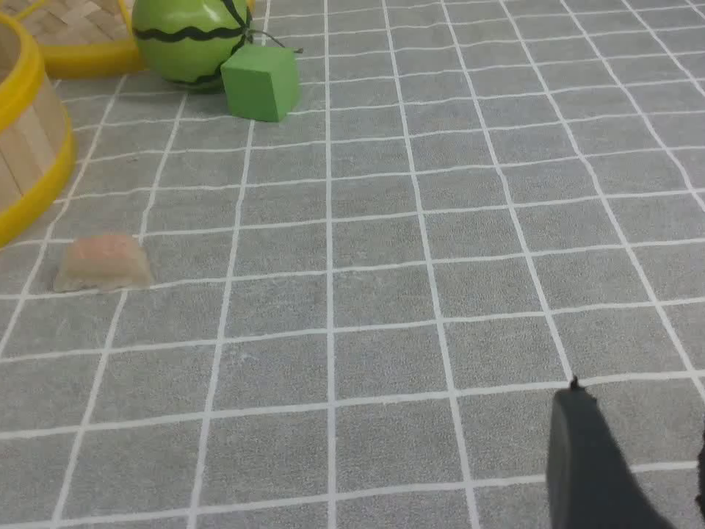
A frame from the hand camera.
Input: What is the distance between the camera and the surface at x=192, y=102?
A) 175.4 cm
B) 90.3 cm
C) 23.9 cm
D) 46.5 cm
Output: D
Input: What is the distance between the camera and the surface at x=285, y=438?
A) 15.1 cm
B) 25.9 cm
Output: B
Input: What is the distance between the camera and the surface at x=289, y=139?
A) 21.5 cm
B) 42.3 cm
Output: B
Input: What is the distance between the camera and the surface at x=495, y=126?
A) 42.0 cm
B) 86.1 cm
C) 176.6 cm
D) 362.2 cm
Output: A
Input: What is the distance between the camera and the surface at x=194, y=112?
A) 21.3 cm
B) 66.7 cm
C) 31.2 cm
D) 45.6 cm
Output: D
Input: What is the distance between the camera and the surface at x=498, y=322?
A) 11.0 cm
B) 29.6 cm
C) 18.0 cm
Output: B
